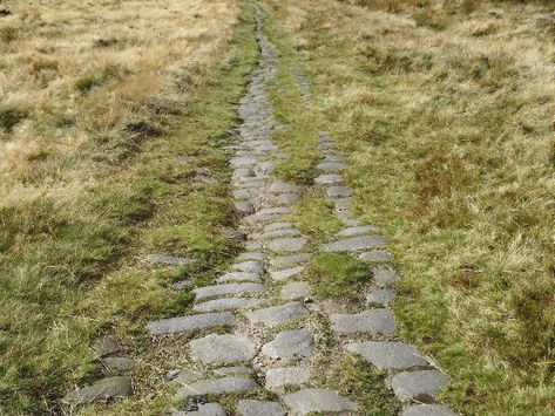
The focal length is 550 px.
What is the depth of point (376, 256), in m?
5.598
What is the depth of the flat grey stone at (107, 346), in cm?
430.5
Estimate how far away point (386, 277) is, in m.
5.238
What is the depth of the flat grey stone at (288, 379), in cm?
397.1
